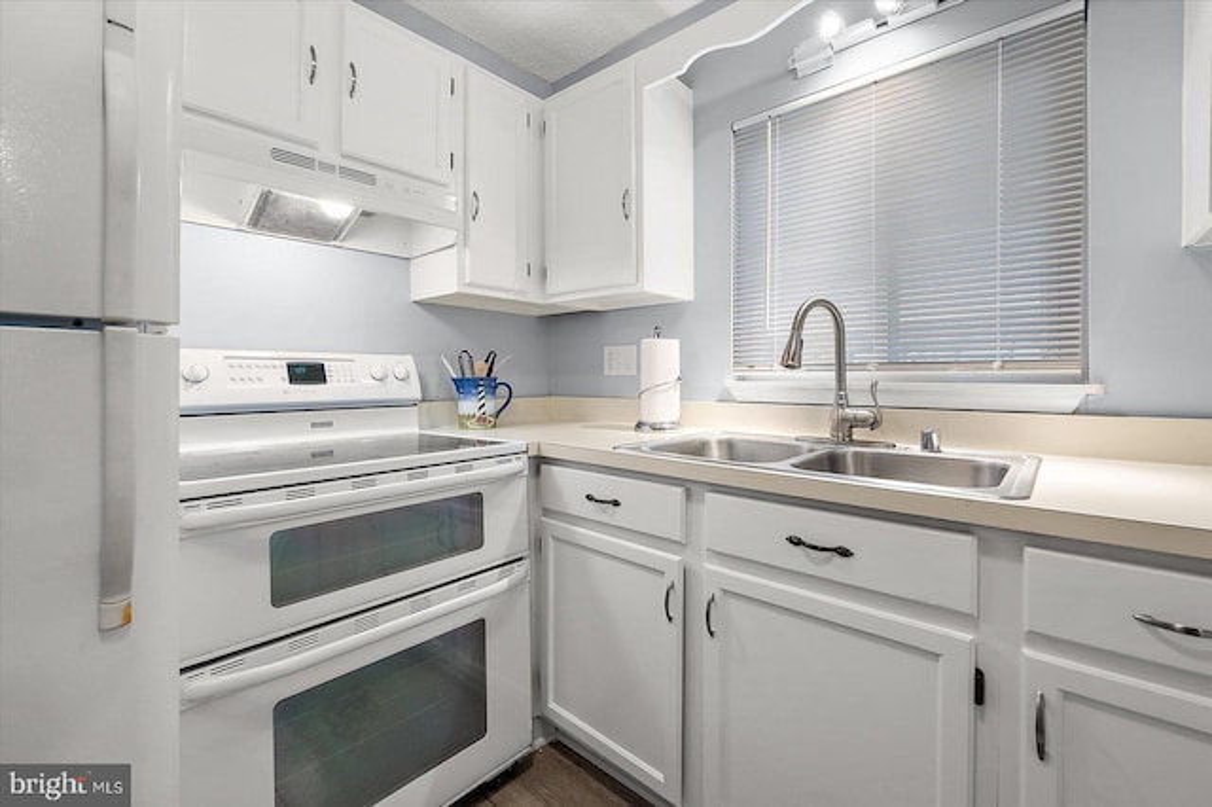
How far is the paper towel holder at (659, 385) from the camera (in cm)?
194.8
